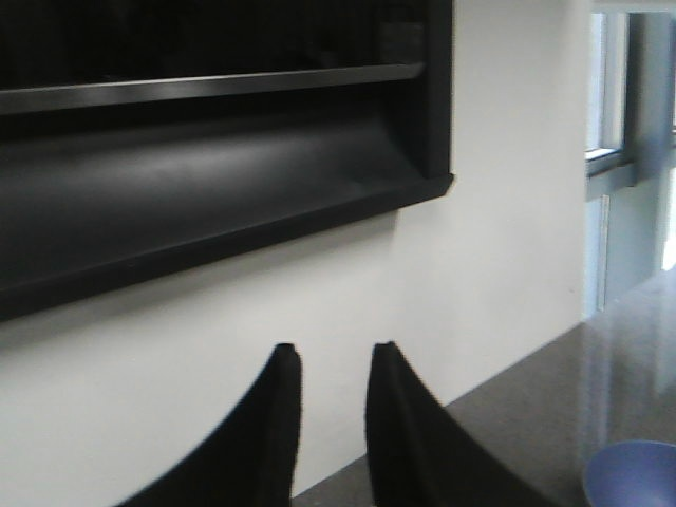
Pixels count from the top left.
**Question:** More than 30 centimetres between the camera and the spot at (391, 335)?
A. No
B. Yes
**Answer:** B.

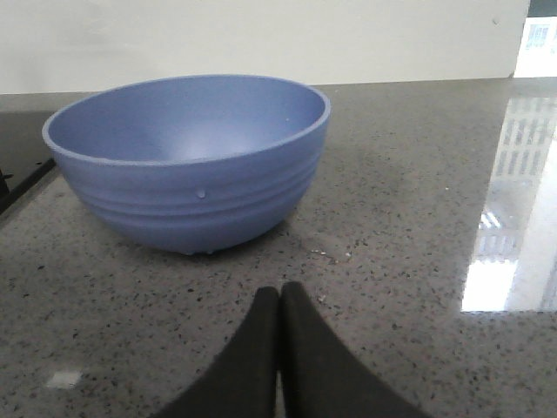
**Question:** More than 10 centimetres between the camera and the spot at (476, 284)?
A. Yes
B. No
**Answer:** A.

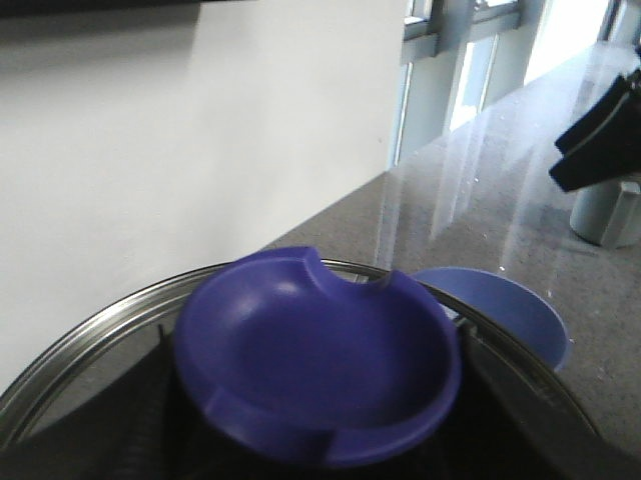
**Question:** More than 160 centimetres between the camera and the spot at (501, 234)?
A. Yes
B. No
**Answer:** B.

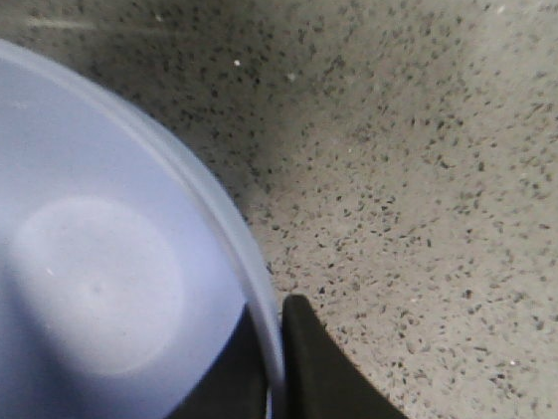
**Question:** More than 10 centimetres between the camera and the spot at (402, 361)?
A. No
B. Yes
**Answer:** B.

